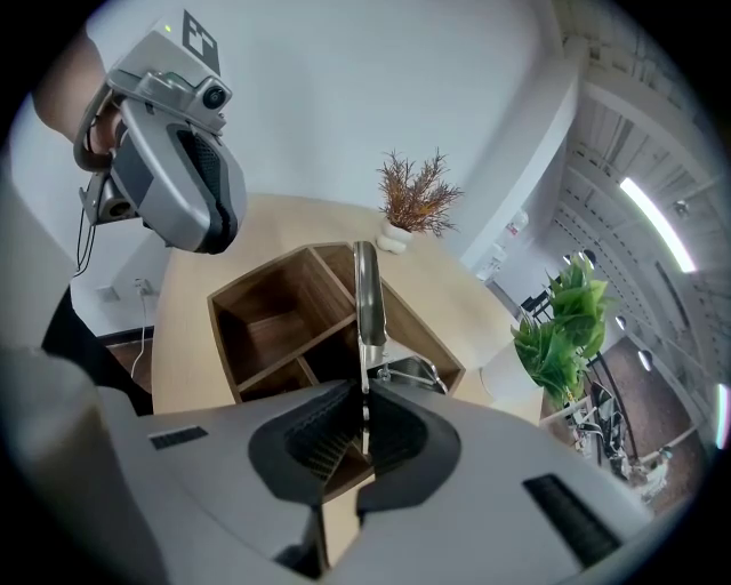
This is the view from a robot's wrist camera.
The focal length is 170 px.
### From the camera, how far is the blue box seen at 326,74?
Not found.

